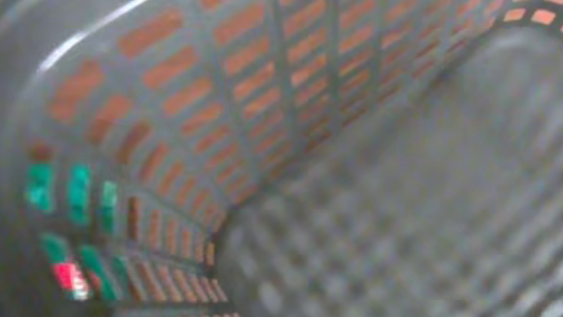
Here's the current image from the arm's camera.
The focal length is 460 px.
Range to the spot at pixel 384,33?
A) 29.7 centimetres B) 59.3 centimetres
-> A)
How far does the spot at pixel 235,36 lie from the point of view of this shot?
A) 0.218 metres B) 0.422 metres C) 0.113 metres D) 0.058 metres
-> A)
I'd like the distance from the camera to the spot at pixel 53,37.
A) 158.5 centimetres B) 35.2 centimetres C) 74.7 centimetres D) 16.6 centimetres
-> D)
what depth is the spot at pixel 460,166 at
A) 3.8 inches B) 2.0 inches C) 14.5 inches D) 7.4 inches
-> C)
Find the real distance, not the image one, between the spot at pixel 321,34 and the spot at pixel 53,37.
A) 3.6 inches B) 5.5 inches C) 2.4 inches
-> B)
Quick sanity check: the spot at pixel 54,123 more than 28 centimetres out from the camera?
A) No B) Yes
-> A)
